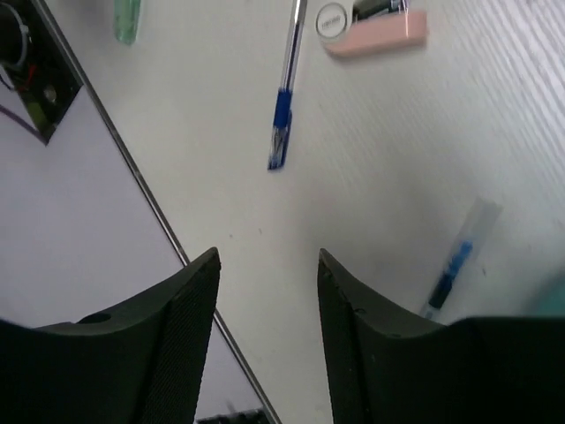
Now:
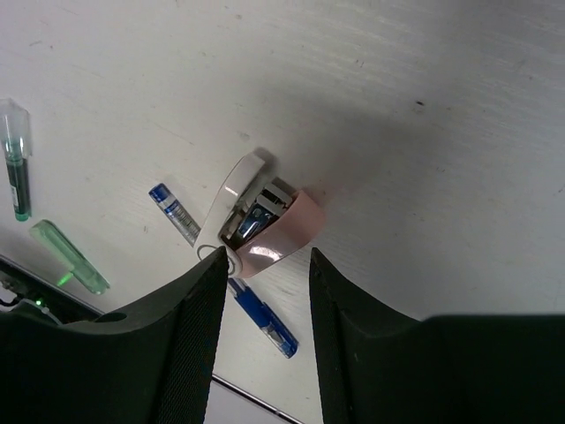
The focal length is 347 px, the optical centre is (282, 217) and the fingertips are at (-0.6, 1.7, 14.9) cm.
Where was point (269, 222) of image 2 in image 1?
[394, 9]
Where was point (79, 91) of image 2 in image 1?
out of view
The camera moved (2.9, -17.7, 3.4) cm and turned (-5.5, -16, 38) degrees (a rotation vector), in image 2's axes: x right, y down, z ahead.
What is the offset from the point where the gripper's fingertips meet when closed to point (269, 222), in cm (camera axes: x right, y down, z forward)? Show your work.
In image 1: (394, 9)
Lens distortion: small
Corrected for the turn = (394, 9) rotated by (5.5, 16, -38) degrees = (321, -119)
Disparity in y = -119 − 222 = -341 px
Pixels from centre = -119 − 217 = -336 px
Depth = (focal length × move down − pixels from centre × move ahead) ÷ disparity = (347 × (-17.7) − (-336) × 3.4) ÷ (-341) = (-6141.9 − (-1142.4)) ÷ (-341) = -4999.5 ÷ (-341) = 14.7 cm
Right of the camera = (x − centre x) × depth ÷ focal length = (269 − 282) × 14.7 ÷ 347 = -0.6 cm
Down from the camera = (y − centre y) × depth ÷ focal length = (222 − 217) × 14.7 ÷ 347 = 0.2 cm
From the fingertips = (right, down, depth) − fingertips = (-0.6, 0.2, 14.7) − (-0.6, 1.7, 14.9) = (0.0, -1.5, -0.2) cm
Between the fingers? maybe
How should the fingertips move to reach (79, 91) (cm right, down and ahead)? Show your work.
In image 1: out of view, so can't triangulate
Estimated depth ≈ 17.1 cm
Right of the camera = (x − centre x) × depth ÷ focal length = (79 − 282) × 17.1 ÷ 347 = -10.0 cm
Down from the camera = (y − centre y) × depth ÷ focal length = (91 − 217) × 17.1 ÷ 347 = -6.2 cm
From the fingertips = (right, down, depth) − fingertips = (-10.0, -6.2, 17.1) − (-0.6, 1.7, 14.9) = (-9.4, -7.9, 2.2) cm
Between the fingers? no
